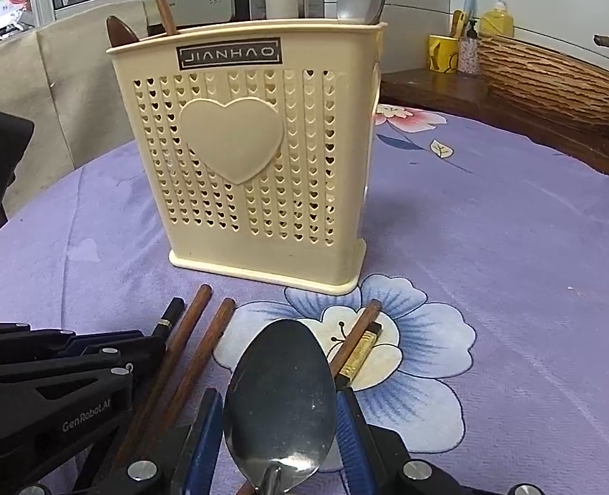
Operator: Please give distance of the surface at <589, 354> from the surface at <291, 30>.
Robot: The estimated distance from the surface at <291, 30> to the surface at <589, 354> is 24.0 centimeters.
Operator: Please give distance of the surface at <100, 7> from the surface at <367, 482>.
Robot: The estimated distance from the surface at <367, 482> to the surface at <100, 7> is 110.0 centimeters.
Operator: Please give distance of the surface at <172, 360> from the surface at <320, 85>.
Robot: The estimated distance from the surface at <320, 85> to the surface at <172, 360> is 15.8 centimeters.
